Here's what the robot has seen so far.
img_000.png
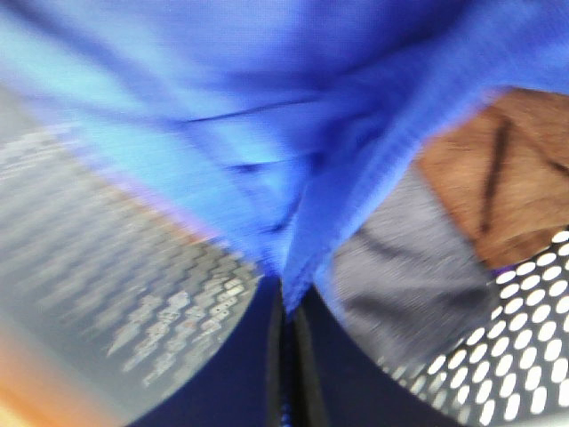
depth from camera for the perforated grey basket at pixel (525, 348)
Roughly 0.194 m from the viewpoint.
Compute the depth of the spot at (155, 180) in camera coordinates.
It's about 0.224 m away.
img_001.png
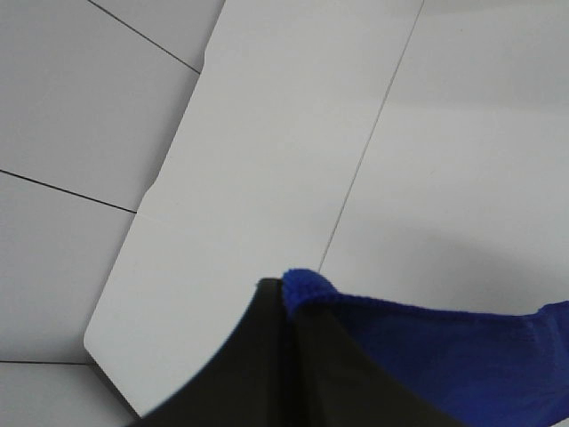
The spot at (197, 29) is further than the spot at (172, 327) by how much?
Close to 0.213 m.
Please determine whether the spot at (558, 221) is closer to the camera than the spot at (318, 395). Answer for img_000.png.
No
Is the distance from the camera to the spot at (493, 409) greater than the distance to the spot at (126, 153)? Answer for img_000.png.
No
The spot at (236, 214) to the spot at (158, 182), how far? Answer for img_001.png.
roughly 0.315 m
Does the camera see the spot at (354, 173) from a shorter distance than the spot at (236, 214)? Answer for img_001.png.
Yes
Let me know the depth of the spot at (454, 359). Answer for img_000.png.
It's roughly 0.213 m from the lens.
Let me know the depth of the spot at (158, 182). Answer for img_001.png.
It's roughly 1.096 m from the lens.
